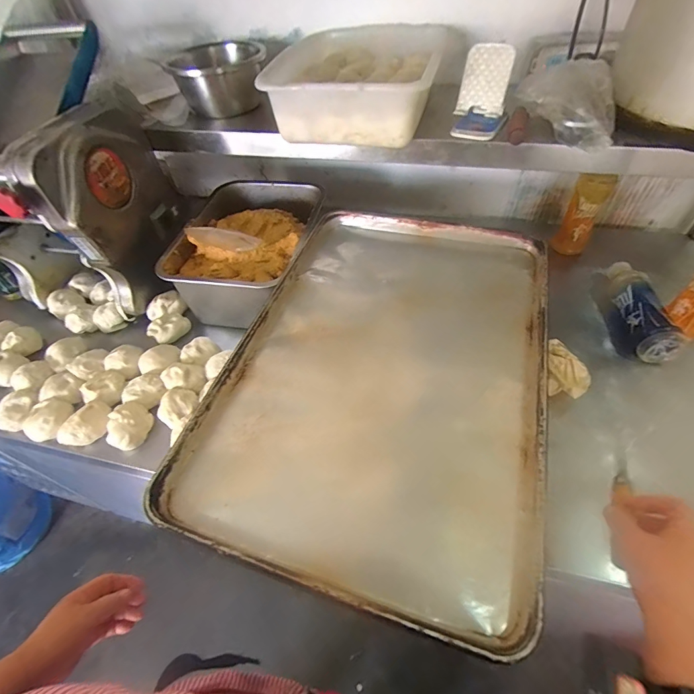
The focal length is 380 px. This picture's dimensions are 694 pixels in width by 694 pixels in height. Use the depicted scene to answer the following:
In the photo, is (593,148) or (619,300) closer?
(593,148)

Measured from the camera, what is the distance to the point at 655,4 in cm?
49.5

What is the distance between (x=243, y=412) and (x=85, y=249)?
41.5 centimetres

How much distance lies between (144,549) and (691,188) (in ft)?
5.847

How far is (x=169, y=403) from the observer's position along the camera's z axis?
2.067ft

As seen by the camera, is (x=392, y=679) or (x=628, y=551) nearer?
(x=628, y=551)

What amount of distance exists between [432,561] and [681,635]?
0.190 metres

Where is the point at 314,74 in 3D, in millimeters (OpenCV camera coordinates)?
(-63, -527, 730)

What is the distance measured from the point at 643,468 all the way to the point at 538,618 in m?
0.420

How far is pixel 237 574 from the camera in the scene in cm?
121.5

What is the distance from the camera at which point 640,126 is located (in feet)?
1.764

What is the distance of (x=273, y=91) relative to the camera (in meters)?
0.583

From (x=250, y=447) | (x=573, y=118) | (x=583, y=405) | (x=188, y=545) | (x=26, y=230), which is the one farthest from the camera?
(x=188, y=545)

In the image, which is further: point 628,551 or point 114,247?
point 114,247

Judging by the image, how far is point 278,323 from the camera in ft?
1.929

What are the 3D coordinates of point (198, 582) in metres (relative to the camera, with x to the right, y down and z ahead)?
(-0.468, 0.742, 1.189)

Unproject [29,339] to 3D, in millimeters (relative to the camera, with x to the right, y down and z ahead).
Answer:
(-637, -15, 756)

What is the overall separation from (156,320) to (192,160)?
23.79 inches

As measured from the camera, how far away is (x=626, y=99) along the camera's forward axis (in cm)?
55.2

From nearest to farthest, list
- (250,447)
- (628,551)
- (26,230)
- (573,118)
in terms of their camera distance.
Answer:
(628,551), (250,447), (573,118), (26,230)

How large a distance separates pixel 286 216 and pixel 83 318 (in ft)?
1.545

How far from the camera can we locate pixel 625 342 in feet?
2.286

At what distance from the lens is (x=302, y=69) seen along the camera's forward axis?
718mm
